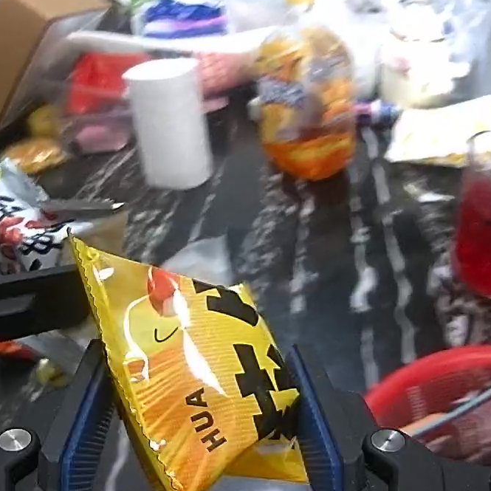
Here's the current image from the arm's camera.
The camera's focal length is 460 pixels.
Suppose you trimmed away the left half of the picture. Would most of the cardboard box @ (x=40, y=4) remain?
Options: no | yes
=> no
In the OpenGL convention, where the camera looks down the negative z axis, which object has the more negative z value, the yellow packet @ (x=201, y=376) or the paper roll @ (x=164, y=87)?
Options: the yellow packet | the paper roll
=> the paper roll
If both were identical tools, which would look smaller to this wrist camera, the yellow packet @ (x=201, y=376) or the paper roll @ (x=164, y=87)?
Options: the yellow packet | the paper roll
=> the paper roll
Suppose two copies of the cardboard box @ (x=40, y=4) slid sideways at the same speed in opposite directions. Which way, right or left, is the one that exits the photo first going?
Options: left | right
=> left
